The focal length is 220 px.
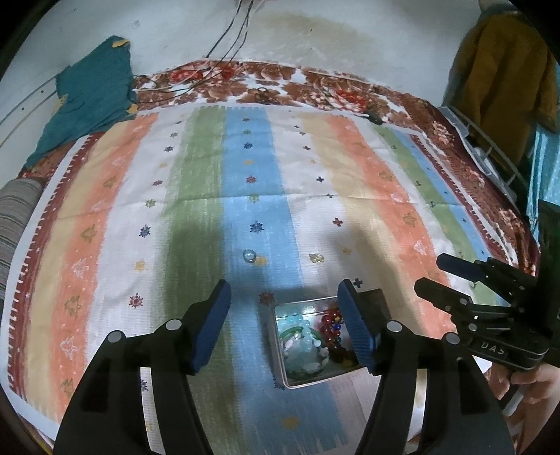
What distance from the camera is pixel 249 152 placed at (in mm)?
450

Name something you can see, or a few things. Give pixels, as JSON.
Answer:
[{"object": "teal garment", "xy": [91, 95]}]

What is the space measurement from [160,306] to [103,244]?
0.158m

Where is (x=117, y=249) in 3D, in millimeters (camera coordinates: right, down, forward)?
(-264, 29, 267)

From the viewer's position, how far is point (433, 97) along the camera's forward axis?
2.837 feet

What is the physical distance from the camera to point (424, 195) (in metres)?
0.491

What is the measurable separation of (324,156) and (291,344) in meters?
0.411

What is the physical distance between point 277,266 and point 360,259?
0.140 meters

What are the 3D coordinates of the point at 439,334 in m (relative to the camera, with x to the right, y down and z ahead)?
(0.273, 0.181, 0.270)

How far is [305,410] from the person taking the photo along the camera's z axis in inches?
7.46

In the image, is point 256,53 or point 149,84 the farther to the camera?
point 256,53

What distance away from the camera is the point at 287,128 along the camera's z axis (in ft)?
1.755

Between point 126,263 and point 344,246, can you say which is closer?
point 126,263

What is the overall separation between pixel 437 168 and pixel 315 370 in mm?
779

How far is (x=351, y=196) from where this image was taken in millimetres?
418

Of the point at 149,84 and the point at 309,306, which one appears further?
the point at 149,84

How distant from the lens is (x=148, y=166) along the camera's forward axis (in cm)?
37.8

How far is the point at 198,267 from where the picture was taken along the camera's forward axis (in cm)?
28.3
